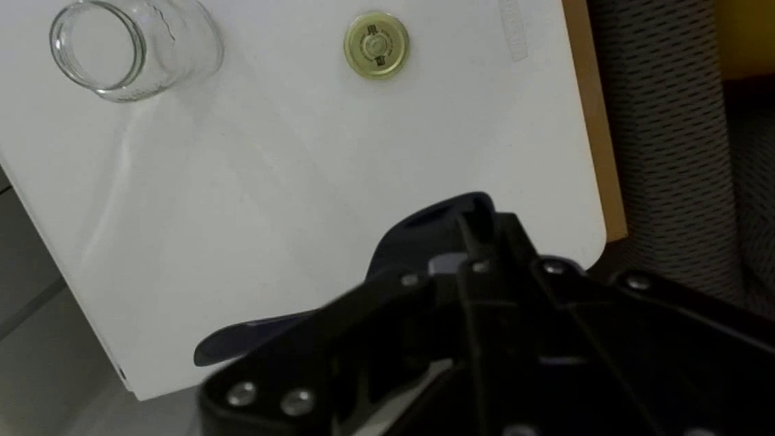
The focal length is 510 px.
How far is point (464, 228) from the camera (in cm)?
16.0
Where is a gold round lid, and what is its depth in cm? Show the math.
Pixel: (375, 45)
Opposite edges: (376, 12), (376, 78)
Size in pixels = 78 − 12 = 66 px
True size ≈ 6.6 cm
Depth = focal length × true size / size in pixels = 510 × 6.6 / 66 = 51.0 cm
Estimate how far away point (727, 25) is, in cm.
66.7
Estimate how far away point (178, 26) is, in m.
0.41
